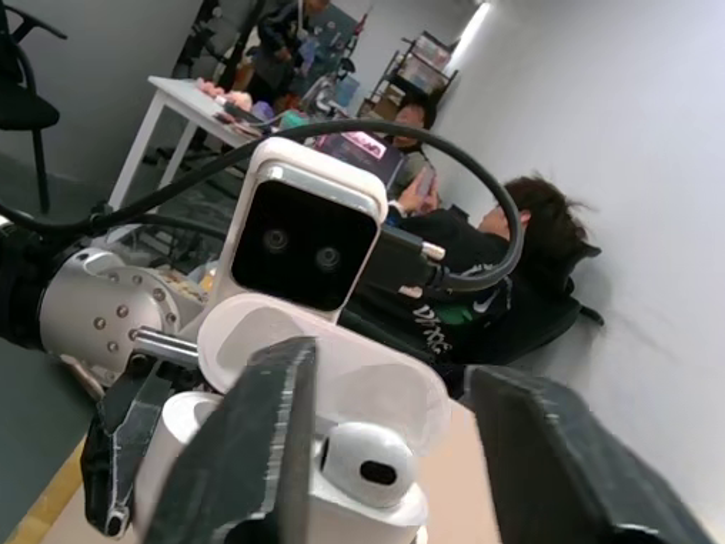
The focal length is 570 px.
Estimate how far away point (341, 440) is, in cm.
10.5
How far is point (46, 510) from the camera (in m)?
0.28
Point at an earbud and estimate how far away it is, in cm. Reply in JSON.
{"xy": [366, 457], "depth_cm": 10.3}
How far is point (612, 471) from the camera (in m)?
0.07
